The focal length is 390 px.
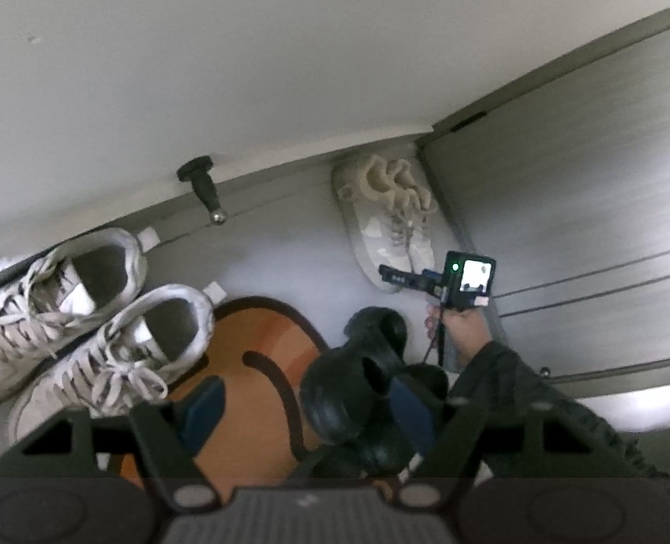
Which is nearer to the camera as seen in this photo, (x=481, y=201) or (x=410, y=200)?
(x=410, y=200)

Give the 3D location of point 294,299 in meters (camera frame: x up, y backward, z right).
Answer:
(-0.051, -0.718, -0.076)

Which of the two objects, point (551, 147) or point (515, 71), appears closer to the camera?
point (515, 71)

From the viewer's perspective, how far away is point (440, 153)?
1.151 meters

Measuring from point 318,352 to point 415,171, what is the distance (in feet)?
1.923

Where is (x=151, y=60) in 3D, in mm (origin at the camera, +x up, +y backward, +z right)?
(136, -198, -114)

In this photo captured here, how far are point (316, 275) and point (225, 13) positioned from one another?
23.67 inches

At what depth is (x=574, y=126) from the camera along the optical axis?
2.795 feet

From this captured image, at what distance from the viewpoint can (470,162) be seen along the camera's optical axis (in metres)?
1.098

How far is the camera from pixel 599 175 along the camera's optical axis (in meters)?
0.856

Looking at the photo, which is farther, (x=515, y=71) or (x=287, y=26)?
(x=515, y=71)

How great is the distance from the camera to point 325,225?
32.00 inches

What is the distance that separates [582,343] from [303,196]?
98.2 cm

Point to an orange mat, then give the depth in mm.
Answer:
(254, 357), 615 mm

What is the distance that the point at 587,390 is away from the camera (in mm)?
1040

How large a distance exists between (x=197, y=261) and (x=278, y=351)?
0.677 ft

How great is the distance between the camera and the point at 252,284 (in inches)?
26.38

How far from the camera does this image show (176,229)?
0.592 m

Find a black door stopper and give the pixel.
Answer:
(204, 184)
